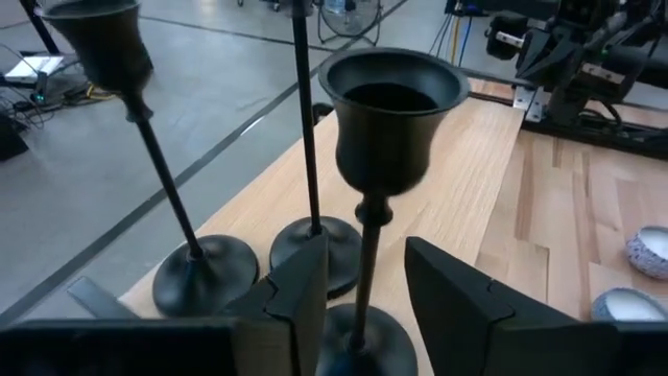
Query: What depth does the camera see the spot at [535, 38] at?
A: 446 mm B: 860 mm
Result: A: 446 mm
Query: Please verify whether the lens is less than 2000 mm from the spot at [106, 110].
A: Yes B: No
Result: B: No
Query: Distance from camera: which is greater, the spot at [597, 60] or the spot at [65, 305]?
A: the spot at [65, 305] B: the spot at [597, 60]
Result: A: the spot at [65, 305]
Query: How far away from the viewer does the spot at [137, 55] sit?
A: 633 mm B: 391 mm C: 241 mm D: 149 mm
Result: D: 149 mm
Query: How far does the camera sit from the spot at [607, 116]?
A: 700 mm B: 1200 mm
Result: A: 700 mm
